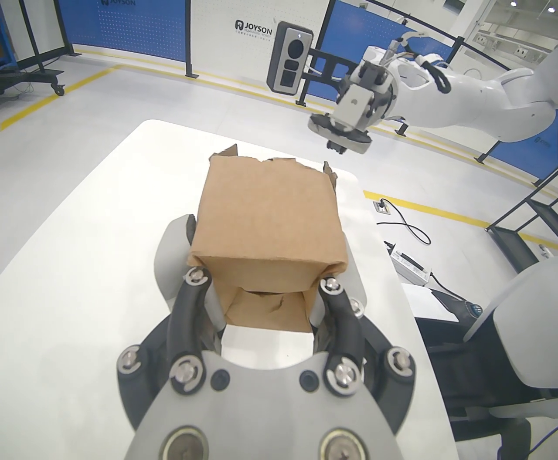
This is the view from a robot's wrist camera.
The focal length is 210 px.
Can you tell if pixel (176,441) is closer to the camera than pixel (172,18)? Answer yes or no.
yes
depth from camera for pixel (453,59)
Measure in metres.
2.13m
Out of pixel (317,51) and pixel (71,122), which is closer in?
pixel (317,51)
please estimate depth for pixel (299,343)
Measure in metres.
0.27m
Where along the depth axis is pixel (142,63), counting from the camera (metres)?
2.44m
Please determine how far apart pixel (172,18) and pixel (71,122) are. Measure in metres.
1.69m
